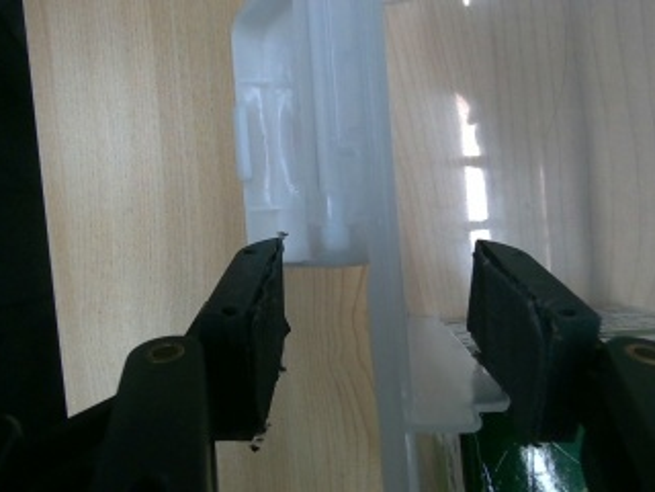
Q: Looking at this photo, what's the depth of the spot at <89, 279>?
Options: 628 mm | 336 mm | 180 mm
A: 180 mm
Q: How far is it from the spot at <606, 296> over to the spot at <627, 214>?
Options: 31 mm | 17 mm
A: 31 mm
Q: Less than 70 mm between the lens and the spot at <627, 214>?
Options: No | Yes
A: No
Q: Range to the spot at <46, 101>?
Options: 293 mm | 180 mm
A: 180 mm
